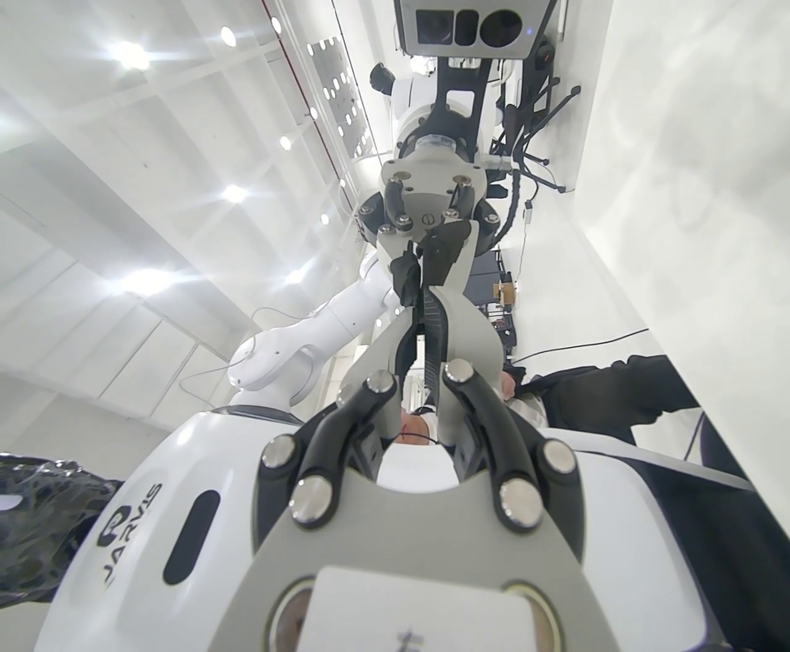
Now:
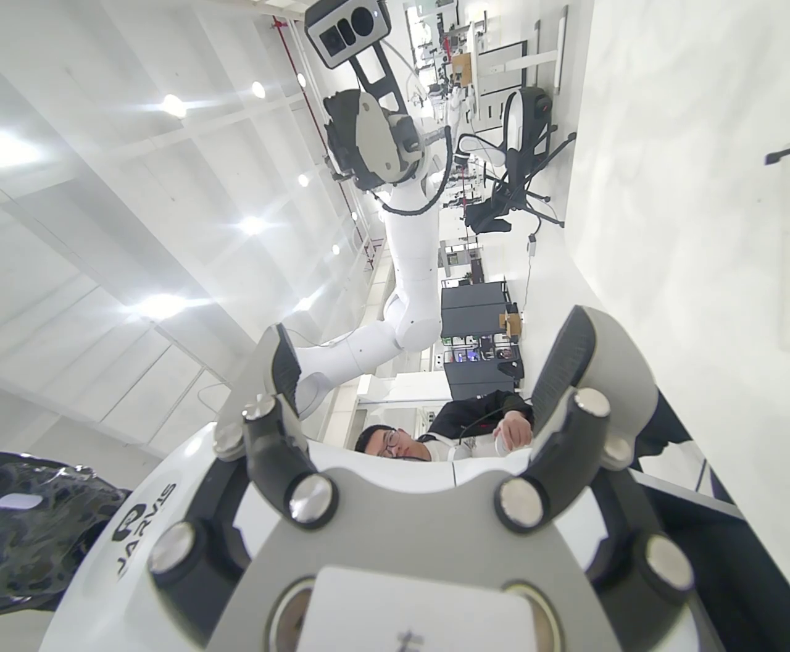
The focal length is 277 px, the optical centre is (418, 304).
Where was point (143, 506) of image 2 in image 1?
[128, 508]
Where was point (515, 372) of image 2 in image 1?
[507, 340]
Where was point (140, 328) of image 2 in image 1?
[127, 304]
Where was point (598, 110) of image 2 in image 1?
[626, 51]
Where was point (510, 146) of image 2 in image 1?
[508, 101]
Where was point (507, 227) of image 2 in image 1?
[503, 193]
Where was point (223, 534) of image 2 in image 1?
on the gripper
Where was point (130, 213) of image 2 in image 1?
[100, 182]
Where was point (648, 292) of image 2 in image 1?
[674, 272]
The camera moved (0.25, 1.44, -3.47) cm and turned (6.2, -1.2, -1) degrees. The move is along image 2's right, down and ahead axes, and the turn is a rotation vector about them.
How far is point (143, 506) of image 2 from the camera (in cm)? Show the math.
Same point in image 1: (128, 508)
Lens distortion: small
With the camera's turn undone = (128, 508) rotated by (-6.2, 1.2, 1) degrees = (111, 547)
Parallax in y = 547 - 506 = 41 px
Pixels from centre = 547 - 304 = 243 px
Depth = (focal length × move down - pixels from centre × move ahead) / parallax = (277 × 1.44 - 243 × (-3.47)) / 41 = (398.88 - (-843.21)) / 41 = 1242.09 / 41 = 30.3 cm
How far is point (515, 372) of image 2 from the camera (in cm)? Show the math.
Same point in image 1: (507, 340)
Lens distortion: small
With the camera's turn undone = (507, 340) rotated by (-6.2, 1.2, 1) degrees = (514, 373)
Parallax in x = 514 - 515 = -1 px, too small to triangulate
Estimated depth ≈ 486.8 cm
